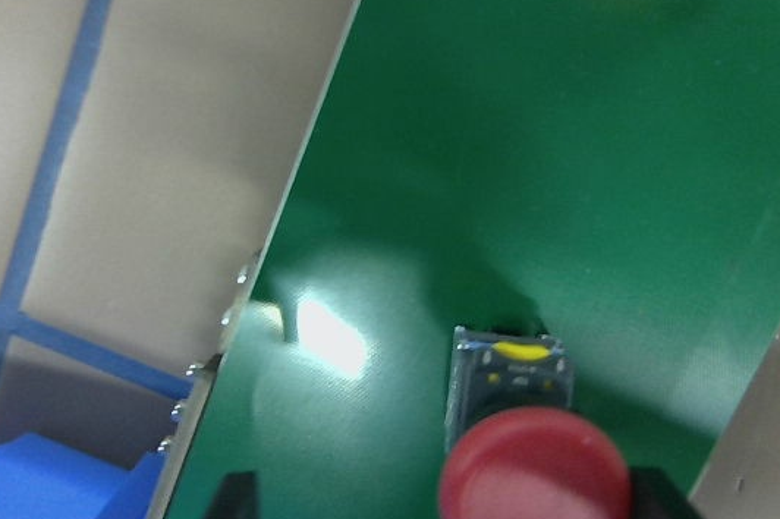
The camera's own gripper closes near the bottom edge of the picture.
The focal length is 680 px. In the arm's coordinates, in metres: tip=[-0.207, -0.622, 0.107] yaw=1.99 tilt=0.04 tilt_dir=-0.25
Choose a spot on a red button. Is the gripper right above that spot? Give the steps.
Red button: pixel (534, 499)
Where the gripper would land: (437, 494)
Error right in the picture ≈ 0.021 m
Error up in the picture ≈ 0.005 m
Picture right, in the arm's axes = (cos(yaw), sin(yaw)) = (cos(1.99), sin(1.99)) = (-0.407, 0.913)
Picture up, in the arm's axes = (-sin(yaw), cos(yaw)) = (-0.913, -0.407)
Move = error right × picture right + error up × picture up = 0.021 × (-0.407, 0.913) + 0.005 × (-0.913, -0.407) = (-0.013, 0.017) m
New position = tip + move = (-0.207, -0.622) + (-0.013, 0.017) = (-0.220, -0.605) m
Length of the move = √((-0.013)² + 0.017²) = 0.021 m
Lined up (within 0.02 m)? 0.021 ≥ 0.02, so no
